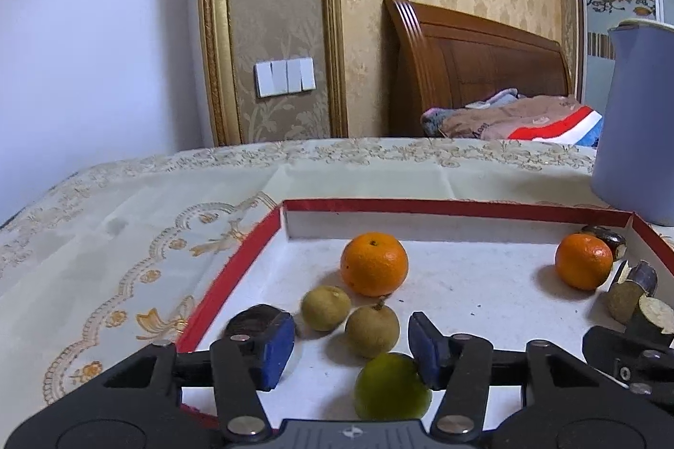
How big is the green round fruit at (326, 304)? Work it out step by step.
Physical span ≈ 2.7 cm
Endpoints: (307, 324), (342, 289)
Span in pixels = √((342 - 307)² + (324 - 289)²) = 49 px
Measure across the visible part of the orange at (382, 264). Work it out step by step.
Physical span ≈ 4.2 cm
Endpoints: (340, 264), (407, 264)
Span in pixels = 407 - 340 = 67 px
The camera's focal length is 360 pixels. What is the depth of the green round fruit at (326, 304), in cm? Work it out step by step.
Depth = focal length × physical span / span in pixels = 360 × 2.7 / 49 = 19.8 cm
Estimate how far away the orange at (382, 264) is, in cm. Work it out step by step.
Depth = focal length × physical span / span in pixels = 360 × 4.2 / 67 = 22.6 cm
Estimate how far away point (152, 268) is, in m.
0.267
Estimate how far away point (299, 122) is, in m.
0.942
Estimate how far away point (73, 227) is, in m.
0.342
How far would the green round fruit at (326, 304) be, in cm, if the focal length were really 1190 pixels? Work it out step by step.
Depth = focal length × physical span / span in pixels = 1190 × 2.7 / 49 = 65.6 cm
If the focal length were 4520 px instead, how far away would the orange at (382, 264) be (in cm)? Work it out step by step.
Depth = focal length × physical span / span in pixels = 4520 × 4.2 / 67 = 283.3 cm
